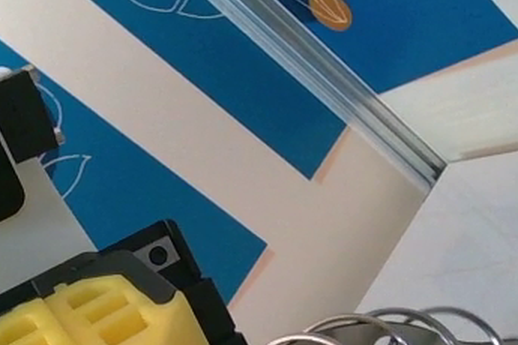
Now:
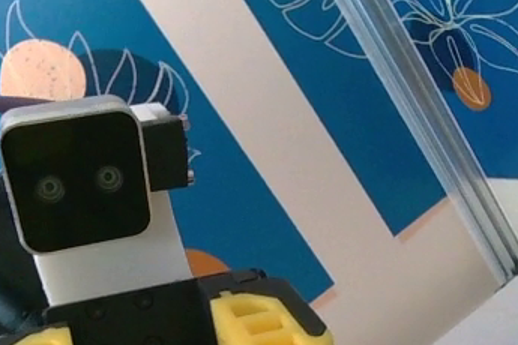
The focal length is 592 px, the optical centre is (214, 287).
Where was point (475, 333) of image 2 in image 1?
[416, 245]
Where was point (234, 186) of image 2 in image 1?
[136, 179]
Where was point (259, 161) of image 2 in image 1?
[152, 147]
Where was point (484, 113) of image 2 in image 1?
[350, 30]
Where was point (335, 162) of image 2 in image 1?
[228, 125]
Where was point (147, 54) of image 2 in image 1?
hidden
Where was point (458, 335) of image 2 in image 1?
[402, 252]
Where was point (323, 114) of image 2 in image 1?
[200, 82]
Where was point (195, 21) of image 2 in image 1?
[42, 29]
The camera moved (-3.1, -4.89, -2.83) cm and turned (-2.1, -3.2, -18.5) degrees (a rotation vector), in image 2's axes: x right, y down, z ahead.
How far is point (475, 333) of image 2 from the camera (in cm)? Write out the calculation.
Match in image 1: (416, 245)
Lens distortion: small
With the camera's turn undone = (416, 245) rotated by (2.1, 3.2, 18.5) degrees = (460, 296)
Parallax in y = 296 - 333 = -37 px
Pixels from centre = 296 - 287 = 9 px
Depth = (focal length × move down - pixels from centre × move ahead) / parallax = (592 × (-4.89) - 9 × (-2.83)) / (-37) = (-2894.88 - (-25.47)) / (-37) = -2869.41 / (-37) = 77.6 cm
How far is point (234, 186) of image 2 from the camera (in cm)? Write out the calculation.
Match in image 1: (136, 179)
Lens distortion: small
With the camera's turn undone = (136, 179) rotated by (2.1, 3.2, 18.5) degrees = (210, 143)
Parallax in y = 143 - 186 = -43 px
Pixels from centre = 143 - 287 = -144 px
Depth = (focal length × move down - pixels from centre × move ahead) / parallax = (592 × (-4.89) - (-144) × (-2.83)) / (-43) = (-2894.88 - 407.52) / (-43) = -3302.4 / (-43) = 76.8 cm
